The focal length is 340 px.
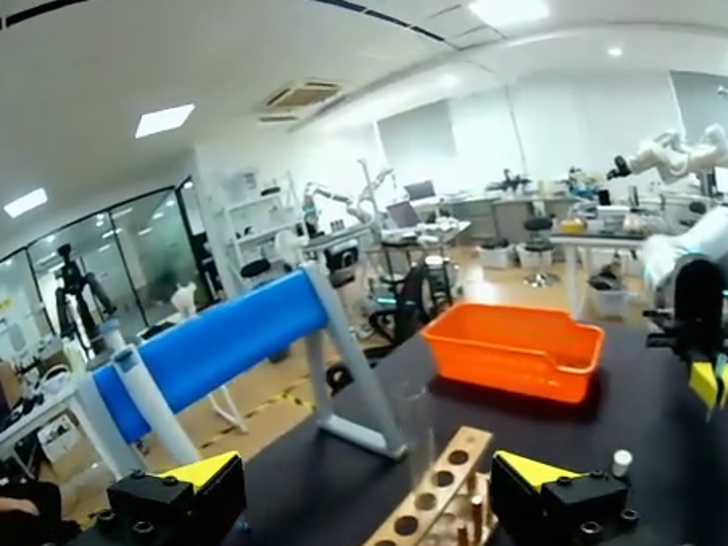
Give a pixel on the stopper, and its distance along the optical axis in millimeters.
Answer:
[622, 463], 258 millimeters

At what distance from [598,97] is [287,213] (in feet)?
16.102

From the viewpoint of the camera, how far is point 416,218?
250.0cm

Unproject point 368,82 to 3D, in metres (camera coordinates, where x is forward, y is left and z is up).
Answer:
(4.050, -0.050, 2.549)

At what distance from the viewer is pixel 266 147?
16.392 feet

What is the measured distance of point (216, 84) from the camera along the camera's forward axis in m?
2.796

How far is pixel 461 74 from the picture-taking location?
3.855 m

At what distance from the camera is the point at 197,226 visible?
5.373 metres

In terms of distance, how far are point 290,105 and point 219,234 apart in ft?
6.709

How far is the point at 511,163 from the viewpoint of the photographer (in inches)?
187.63

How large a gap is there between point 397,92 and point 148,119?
318.2 cm

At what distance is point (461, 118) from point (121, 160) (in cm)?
504.5

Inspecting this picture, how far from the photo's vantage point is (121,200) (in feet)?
14.786

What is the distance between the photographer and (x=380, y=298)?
3027 millimetres

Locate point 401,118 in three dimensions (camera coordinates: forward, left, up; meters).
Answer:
(5.838, -0.677, 2.878)

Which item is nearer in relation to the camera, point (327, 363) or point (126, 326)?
point (327, 363)

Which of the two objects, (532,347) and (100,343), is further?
(100,343)

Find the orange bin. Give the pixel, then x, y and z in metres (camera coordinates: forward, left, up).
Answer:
[517, 351], at (0.445, -0.220, -0.106)

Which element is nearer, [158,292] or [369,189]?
[369,189]
